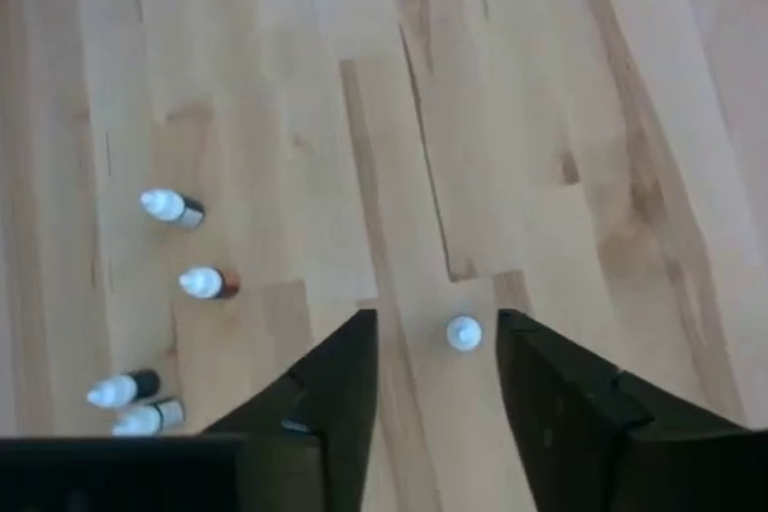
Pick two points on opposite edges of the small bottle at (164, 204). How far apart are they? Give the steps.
Real size ≈ 4.1 cm
Edge pixels: (140, 196), (203, 217)
Apparent size = √((203 - 140)² + (217 - 196)²) = 66 px
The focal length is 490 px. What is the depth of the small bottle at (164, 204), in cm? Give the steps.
Depth = focal length · real size / apparent size = 490 · 4.1 / 66 = 30.4 cm
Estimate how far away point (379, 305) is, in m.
0.295
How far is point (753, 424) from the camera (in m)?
0.263
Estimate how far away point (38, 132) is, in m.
0.338
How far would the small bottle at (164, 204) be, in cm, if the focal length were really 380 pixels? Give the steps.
Depth = focal length · real size / apparent size = 380 · 4.1 / 66 = 23.6 cm
